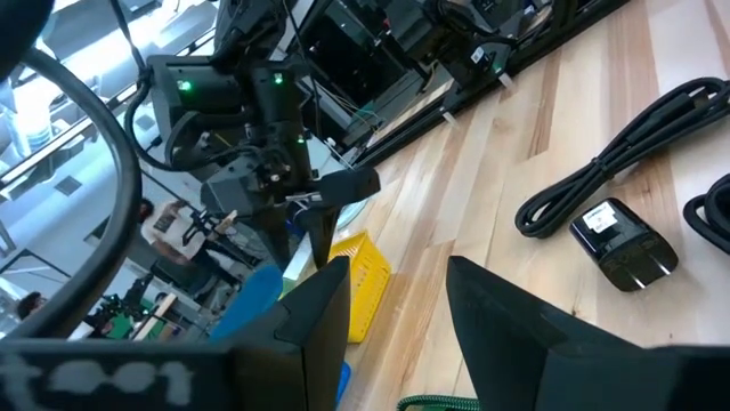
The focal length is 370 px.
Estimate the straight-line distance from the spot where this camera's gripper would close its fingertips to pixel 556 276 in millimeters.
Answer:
179

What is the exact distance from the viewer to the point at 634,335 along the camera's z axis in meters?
0.184

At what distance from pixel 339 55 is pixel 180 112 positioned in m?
5.133

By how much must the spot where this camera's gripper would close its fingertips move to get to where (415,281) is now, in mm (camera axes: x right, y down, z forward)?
(38, 53, 260)

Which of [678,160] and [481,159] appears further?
[481,159]

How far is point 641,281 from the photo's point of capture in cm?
19.2

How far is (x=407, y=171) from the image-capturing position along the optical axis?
0.598 metres

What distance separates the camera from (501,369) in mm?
74

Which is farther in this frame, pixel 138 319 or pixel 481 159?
pixel 138 319

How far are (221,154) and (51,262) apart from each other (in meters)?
4.664

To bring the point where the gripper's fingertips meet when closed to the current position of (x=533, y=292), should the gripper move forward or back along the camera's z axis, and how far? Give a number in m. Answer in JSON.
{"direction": "forward", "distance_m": 0.140}

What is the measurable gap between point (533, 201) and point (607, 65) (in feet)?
0.648

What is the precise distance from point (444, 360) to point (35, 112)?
484.4 cm

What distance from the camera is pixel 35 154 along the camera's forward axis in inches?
148.06

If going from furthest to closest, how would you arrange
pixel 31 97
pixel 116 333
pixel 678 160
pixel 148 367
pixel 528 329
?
pixel 31 97 > pixel 116 333 > pixel 678 160 > pixel 528 329 > pixel 148 367

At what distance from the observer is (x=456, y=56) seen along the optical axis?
54.2 cm

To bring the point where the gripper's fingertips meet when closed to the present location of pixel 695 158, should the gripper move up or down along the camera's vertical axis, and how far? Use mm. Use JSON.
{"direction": "up", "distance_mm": 50}

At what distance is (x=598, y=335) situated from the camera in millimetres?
62

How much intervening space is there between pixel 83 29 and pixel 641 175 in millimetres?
4577

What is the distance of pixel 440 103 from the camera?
2.162 ft

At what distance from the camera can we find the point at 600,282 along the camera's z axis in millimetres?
216

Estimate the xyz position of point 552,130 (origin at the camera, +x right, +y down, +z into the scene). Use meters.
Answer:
(0.182, -0.076, 0.361)

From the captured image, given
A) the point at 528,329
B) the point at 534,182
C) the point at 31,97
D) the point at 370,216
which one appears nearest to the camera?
the point at 528,329

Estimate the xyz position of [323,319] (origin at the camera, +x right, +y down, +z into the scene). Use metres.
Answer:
(-0.008, 0.020, 0.069)

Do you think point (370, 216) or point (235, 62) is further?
point (370, 216)

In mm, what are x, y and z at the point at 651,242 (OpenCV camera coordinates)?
(141, 17, 181)

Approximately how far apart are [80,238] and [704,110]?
4975mm
